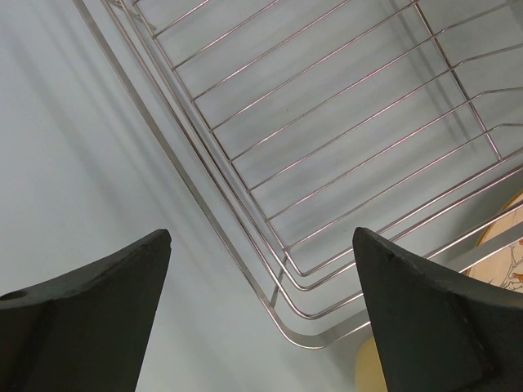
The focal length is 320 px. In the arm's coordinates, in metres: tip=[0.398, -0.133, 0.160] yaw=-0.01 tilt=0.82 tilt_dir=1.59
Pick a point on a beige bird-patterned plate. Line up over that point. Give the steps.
Beige bird-patterned plate: pixel (502, 269)
Going straight down, the gripper lands at: (265, 204)
Offset right in the picture: about 0.213 m
Offset up in the picture: about -0.062 m
Picture right, in the arm's axes = (cos(yaw), sin(yaw)) = (cos(-0.01), sin(-0.01)) = (1.000, -0.010)
Picture up, in the arm's axes = (-sin(yaw), cos(yaw)) = (0.010, 1.000)
Move = offset right * picture right + offset up * picture up = 0.213 * (1.000, -0.010) + (-0.062) * (0.010, 1.000) = (0.212, -0.064) m
Goal = tip + move = (0.398, -0.133) + (0.212, -0.064) = (0.610, -0.197) m
Length of the move = sqrt(0.212^2 + (-0.064)^2) = 0.221 m
Lined up already (within 0.02 m)? 0.221 >= 0.02, so no
